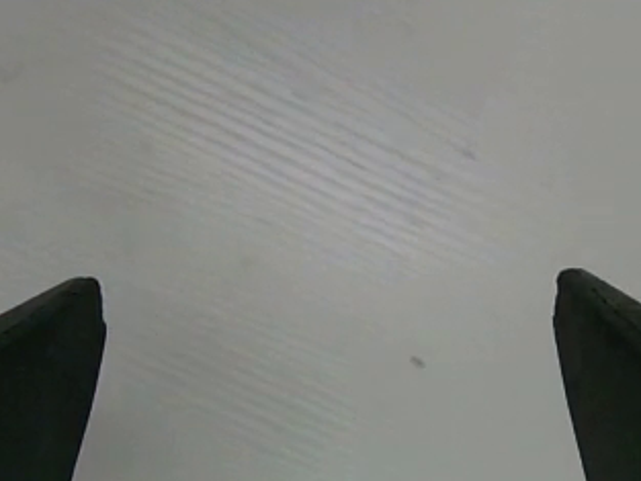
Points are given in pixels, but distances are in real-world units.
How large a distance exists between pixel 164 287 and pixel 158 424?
4.8cm

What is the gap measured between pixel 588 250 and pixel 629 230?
23 mm

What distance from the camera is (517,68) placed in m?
0.334

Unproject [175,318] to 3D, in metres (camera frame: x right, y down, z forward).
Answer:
(-0.052, 0.028, 0.296)

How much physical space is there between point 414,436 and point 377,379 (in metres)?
0.027

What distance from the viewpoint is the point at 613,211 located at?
34.5 centimetres

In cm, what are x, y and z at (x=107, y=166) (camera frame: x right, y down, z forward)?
(-7.6, -2.7, 29.1)

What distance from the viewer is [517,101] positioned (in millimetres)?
333

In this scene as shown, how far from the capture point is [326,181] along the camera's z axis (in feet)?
1.022

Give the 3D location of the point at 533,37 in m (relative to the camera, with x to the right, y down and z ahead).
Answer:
(0.091, -0.086, 0.336)

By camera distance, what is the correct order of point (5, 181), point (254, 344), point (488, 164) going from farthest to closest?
point (488, 164) > point (254, 344) > point (5, 181)

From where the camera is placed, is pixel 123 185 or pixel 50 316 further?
pixel 123 185

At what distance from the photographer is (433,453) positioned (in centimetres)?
32.1

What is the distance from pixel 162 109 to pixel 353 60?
0.251 ft

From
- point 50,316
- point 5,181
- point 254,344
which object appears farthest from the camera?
point 254,344

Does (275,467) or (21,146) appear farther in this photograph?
(275,467)

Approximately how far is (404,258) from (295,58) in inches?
3.50

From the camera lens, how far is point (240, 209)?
0.303m

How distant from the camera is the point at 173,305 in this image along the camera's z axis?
29.6cm

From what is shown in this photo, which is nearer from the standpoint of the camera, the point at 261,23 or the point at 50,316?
the point at 50,316

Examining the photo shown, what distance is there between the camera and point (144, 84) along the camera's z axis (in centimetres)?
29.4

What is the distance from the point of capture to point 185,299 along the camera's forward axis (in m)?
0.297

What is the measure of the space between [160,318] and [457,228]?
12.1cm
